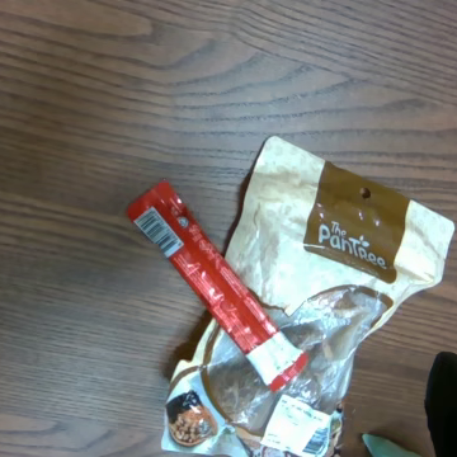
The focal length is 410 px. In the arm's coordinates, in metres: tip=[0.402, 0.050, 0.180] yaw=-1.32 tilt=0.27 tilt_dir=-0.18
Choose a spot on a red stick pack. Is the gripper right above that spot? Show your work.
Red stick pack: at (161, 216)
Spot straight below the gripper: (168, 225)
Offset right in the picture ~ -0.005 m
Offset up in the picture ~ 0.006 m
Picture right, in the arm's axes = (cos(yaw), sin(yaw)) = (cos(-1.32), sin(-1.32)) = (0.248, -0.969)
Picture up, in the arm's axes = (-sin(yaw), cos(yaw)) = (0.969, 0.248)
Move = offset right * picture right + offset up * picture up = -0.005 * (0.248, -0.969) + 0.006 * (0.969, 0.248) = (0.005, 0.006) m
New position = tip + move = (0.402, 0.050) + (0.005, 0.006) = (0.407, 0.056) m
Distance to move = sqrt(0.005**2 + 0.006**2) = 0.008 m
Lined up (within 0.02 m)? 0.008 < 0.02, so yes
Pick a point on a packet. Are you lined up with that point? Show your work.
Packet: at (339, 246)
Spot straight below the gripper: (168, 225)
Offset right in the picture ~ 0.107 m
Offset up in the picture ~ -0.011 m
Picture right, in the arm's axes = (cos(yaw), sin(yaw)) = (cos(-1.32), sin(-1.32)) = (0.248, -0.969)
Picture up, in the arm's axes = (-sin(yaw), cos(yaw)) = (0.969, 0.248)
Move = offset right * picture right + offset up * picture up = 0.107 * (0.248, -0.969) + (-0.011) * (0.969, 0.248) = (0.016, -0.106) m
New position = tip + move = (0.402, 0.050) + (0.016, -0.106) = (0.418, -0.056) m
Distance to move = sqrt(0.016**2 + (-0.106)**2) = 0.107 m
Lined up (within 0.02 m)? 0.107 >= 0.02, so no
